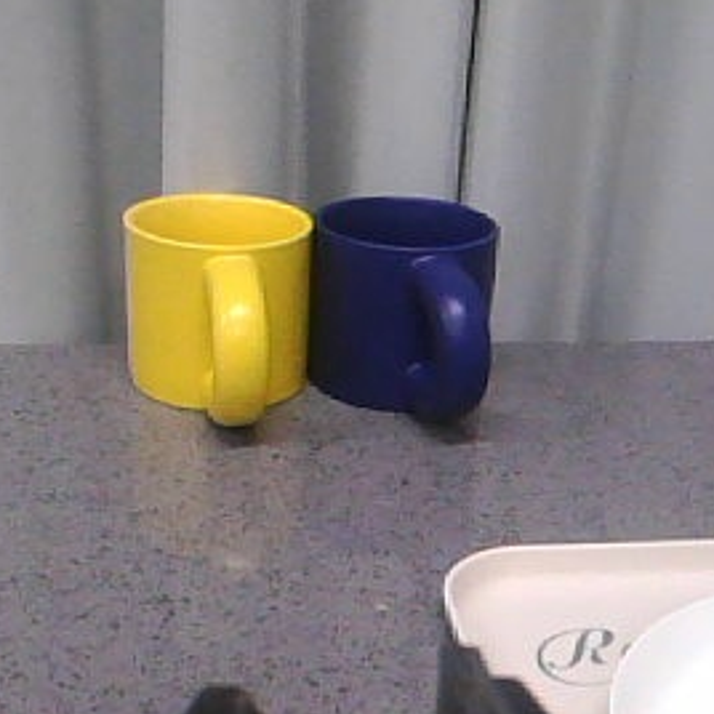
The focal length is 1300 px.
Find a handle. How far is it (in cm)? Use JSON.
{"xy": [235, 289], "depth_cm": 57.1}
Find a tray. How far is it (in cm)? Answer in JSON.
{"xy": [550, 614], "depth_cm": 47.2}
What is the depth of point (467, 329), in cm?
57.3
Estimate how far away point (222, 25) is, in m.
0.620
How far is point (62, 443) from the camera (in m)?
0.582
